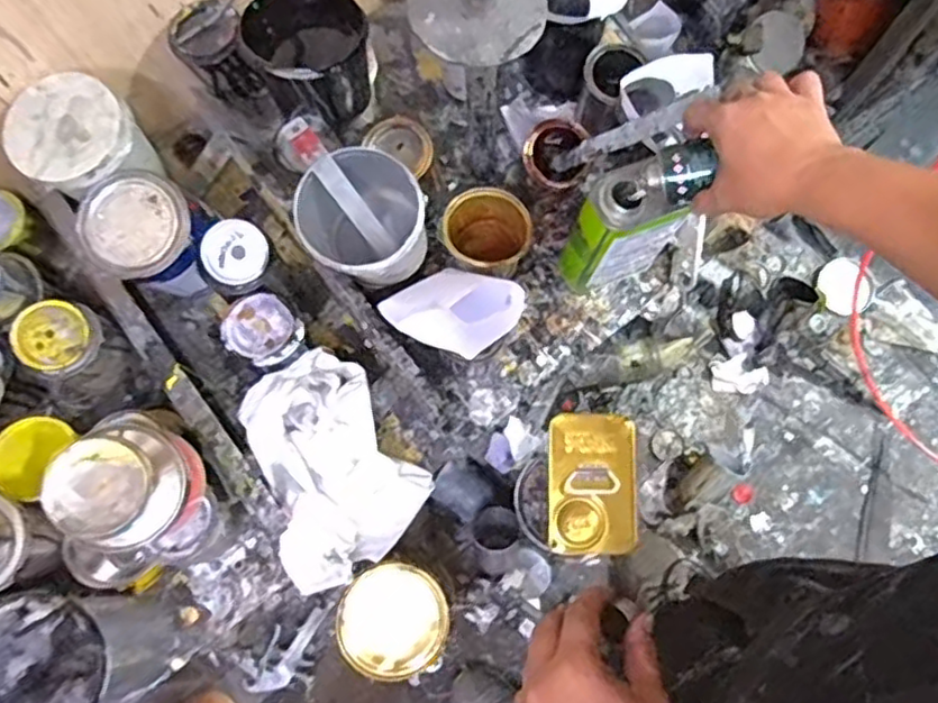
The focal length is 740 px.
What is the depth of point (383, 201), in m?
0.648
